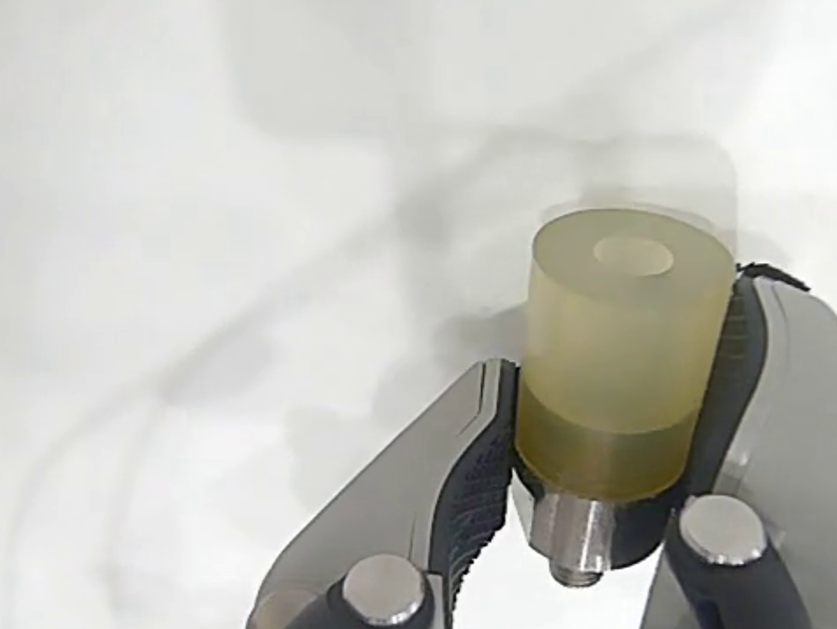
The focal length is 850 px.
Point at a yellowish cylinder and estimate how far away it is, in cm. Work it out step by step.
Position in the image: (623, 292)
Endpoints: (528, 339), (709, 369)
Span in pixels = sqrt((709 - 528)^2 + (369 - 339)^2) = 183 px
Real span ≈ 2.3 cm
Depth = focal length * real span / span in pixels = 850 * 2.3 / 183 = 10.7 cm
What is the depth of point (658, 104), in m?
0.11
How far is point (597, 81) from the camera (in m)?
0.11
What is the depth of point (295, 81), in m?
0.12
